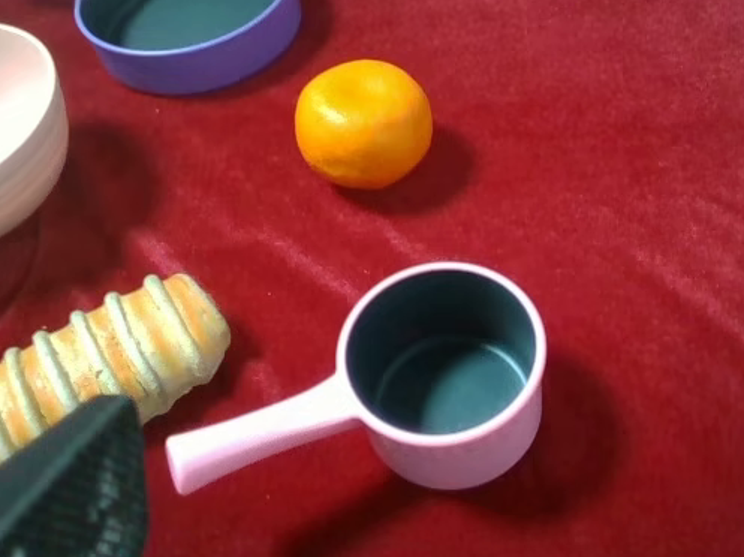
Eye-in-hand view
the pale pink bowl @ (9, 122) to the small dimpled orange mandarin @ (363, 113) dist ... 23 cm
required jaw opening for the small dimpled orange mandarin ... 7 cm
the small dimpled orange mandarin camera range ... 47 cm
camera-to-pale pink bowl @ (9, 122) distance ... 55 cm
